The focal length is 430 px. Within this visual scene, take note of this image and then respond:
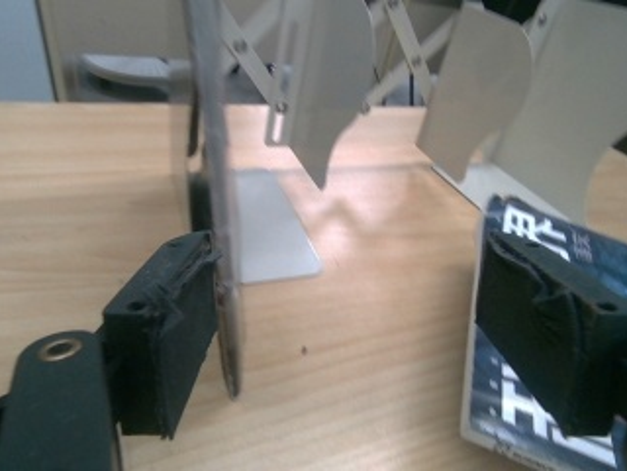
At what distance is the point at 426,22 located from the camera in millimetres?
1643

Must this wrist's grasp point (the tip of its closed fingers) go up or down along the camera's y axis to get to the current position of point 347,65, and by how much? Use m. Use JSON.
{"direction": "up", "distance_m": 0.118}

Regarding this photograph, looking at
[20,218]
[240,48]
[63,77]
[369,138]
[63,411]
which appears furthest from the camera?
[63,77]

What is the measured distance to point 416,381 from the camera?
23.4 cm

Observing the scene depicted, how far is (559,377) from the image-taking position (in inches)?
2.93

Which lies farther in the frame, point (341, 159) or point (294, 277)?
point (341, 159)

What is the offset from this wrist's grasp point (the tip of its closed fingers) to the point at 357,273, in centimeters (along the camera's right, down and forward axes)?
(2.4, 1.9, 18.1)

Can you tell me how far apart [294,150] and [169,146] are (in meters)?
0.117

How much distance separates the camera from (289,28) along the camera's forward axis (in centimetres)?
31.5

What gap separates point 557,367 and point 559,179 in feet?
1.298

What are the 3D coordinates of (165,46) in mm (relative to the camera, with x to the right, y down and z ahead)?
(-493, -629, 1395)

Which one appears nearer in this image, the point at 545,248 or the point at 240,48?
the point at 545,248

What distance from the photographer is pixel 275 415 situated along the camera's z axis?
0.203 meters

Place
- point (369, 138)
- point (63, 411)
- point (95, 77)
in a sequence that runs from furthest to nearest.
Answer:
point (95, 77)
point (369, 138)
point (63, 411)

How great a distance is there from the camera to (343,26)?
0.278 metres

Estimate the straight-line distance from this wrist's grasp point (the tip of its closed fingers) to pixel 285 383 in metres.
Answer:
0.126

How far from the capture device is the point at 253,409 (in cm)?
20.4

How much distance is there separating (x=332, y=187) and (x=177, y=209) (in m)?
0.137

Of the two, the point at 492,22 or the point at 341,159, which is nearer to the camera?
the point at 492,22

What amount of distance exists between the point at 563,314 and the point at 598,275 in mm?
220

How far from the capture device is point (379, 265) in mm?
306

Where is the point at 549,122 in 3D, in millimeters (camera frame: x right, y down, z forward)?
(228, -109, 415)

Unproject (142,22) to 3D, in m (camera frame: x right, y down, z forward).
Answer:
(-0.544, -0.673, 1.324)

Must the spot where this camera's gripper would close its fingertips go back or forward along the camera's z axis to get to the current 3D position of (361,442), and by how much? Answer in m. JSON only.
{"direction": "forward", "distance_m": 0.087}

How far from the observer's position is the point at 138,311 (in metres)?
0.067

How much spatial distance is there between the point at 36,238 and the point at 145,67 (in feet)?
6.067

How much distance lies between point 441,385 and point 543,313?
174 millimetres
